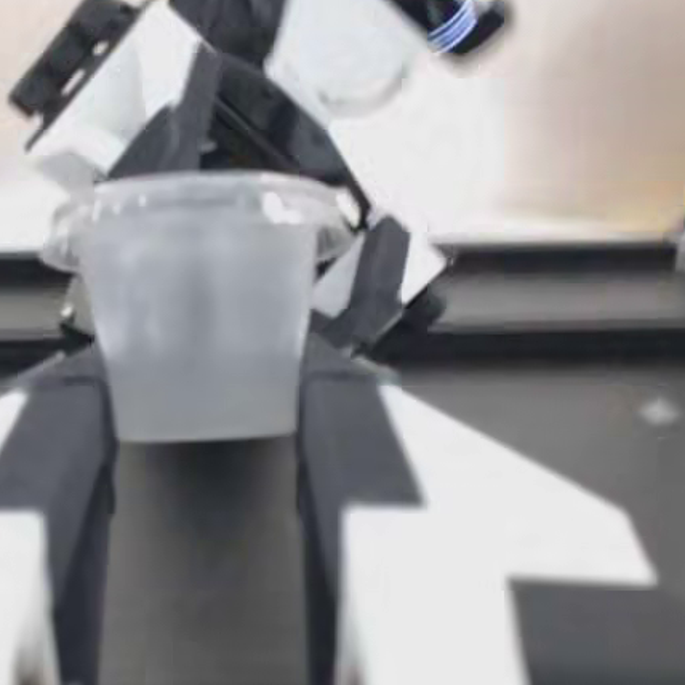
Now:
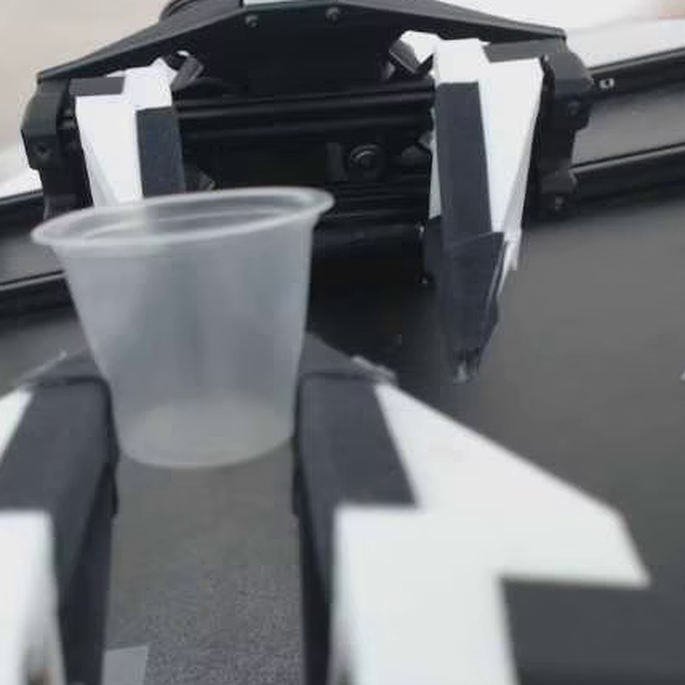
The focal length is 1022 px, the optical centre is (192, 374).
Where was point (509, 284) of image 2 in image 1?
hidden
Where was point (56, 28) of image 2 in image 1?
out of view
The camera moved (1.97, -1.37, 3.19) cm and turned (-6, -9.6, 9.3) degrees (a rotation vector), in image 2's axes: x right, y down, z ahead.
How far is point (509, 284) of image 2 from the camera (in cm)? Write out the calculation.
In image 1: hidden, so can't triangulate
Depth by eye ≈ 55.8 cm
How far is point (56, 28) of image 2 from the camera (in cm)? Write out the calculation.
In image 1: out of view, so can't triangulate
Depth by eye ≈ 85.5 cm
